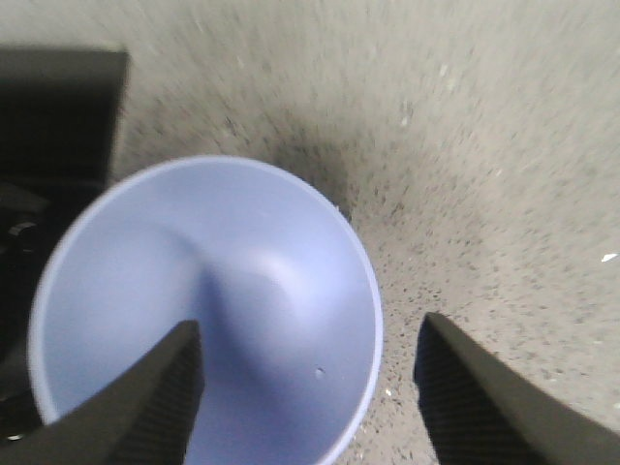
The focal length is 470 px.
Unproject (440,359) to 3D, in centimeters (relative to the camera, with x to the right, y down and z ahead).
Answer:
(2.6, 2.9, 9.9)

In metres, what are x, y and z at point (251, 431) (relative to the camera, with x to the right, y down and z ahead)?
(-0.029, 0.096, 0.219)

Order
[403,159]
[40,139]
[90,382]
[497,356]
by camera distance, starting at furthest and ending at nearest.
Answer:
[40,139]
[403,159]
[497,356]
[90,382]

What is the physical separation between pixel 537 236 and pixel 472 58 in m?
0.117

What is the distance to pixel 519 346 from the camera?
0.830 ft

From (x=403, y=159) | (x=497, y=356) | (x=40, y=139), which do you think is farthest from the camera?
(x=40, y=139)

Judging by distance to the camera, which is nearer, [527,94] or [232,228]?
[232,228]

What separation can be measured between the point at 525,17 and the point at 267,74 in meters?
0.166

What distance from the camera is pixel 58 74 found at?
0.319 m

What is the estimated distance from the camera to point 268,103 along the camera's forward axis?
303mm

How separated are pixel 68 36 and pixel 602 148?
1.145 ft

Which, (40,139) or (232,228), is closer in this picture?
(232,228)

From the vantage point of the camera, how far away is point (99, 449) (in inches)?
2.54

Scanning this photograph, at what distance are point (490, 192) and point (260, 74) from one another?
161 millimetres

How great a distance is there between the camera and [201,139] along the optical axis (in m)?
0.300

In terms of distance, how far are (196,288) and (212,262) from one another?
0.056ft

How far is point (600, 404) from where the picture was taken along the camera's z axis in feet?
0.795

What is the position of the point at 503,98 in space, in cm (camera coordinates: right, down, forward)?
(11.5, -7.5, 28.9)

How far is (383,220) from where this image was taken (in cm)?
27.7

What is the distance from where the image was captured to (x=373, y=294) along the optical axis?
19.1 centimetres

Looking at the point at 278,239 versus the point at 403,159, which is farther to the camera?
the point at 403,159

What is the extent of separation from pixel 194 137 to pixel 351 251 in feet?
0.488

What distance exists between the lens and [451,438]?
9.4 centimetres
